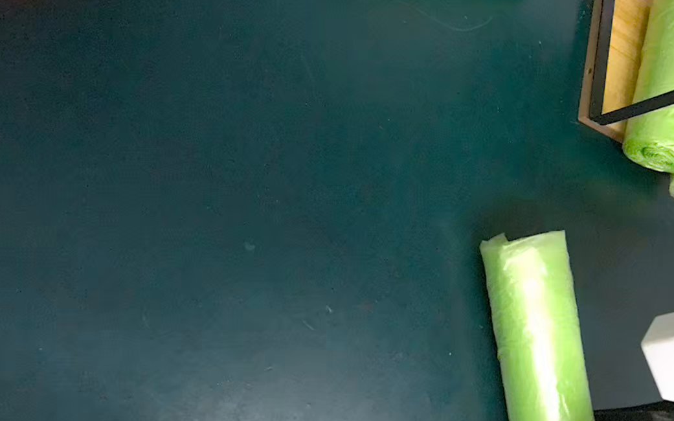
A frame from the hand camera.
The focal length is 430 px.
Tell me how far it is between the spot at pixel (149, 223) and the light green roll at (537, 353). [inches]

~7.7 in.

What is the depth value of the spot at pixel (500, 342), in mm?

~229 mm.

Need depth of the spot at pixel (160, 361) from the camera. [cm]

~21.3 cm.

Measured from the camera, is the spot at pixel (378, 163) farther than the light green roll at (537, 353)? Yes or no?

Yes.

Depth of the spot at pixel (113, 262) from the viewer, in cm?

~21.4 cm.

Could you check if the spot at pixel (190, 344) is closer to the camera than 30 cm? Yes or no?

Yes.

